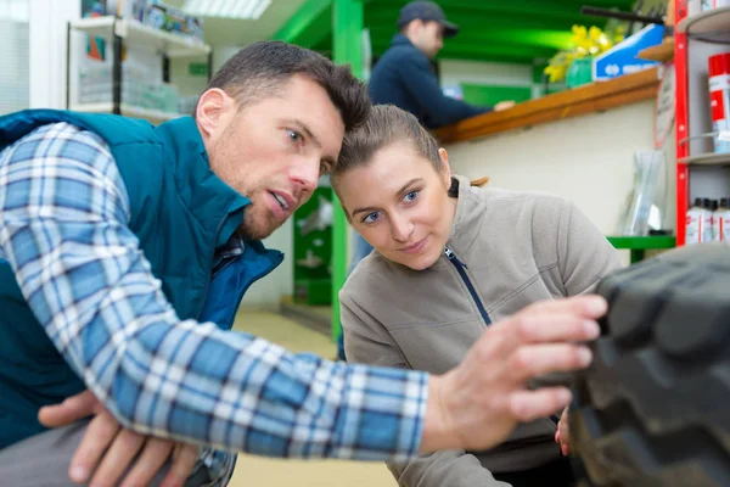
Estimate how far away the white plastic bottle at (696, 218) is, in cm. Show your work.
Opposite edges: (696, 197), (692, 243)
Actual size ~ 13.2 cm
Apparent size = sqrt((696 - 692)**2 + (243 - 197)**2) = 46 px
Focal length ~ 640 px
Depth = focal length * actual size / apparent size = 640 * 13.2 / 46 = 183.7 cm
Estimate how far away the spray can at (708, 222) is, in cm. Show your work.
Opposite edges: (710, 198), (708, 241)
Actual size ~ 12.2 cm
Apparent size = sqrt((710 - 708)**2 + (241 - 198)**2) = 43 px
Depth = focal length * actual size / apparent size = 640 * 12.2 / 43 = 181.6 cm
